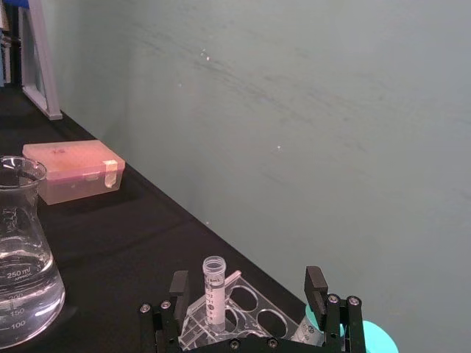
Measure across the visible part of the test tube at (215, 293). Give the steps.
Actual size ~ 1.6 cm
Edges: (204, 293), (224, 293)
Apparent size = 224 - 204 = 20 px
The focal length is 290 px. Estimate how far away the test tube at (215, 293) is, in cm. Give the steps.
Depth = focal length * actual size / apparent size = 290 * 1.6 / 20 = 23.2 cm
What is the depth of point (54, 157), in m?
0.407
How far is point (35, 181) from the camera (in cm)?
20.7
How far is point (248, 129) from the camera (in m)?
0.808
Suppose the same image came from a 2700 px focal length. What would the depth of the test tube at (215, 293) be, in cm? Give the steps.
Depth = focal length * actual size / apparent size = 2700 * 1.6 / 20 = 216.0 cm
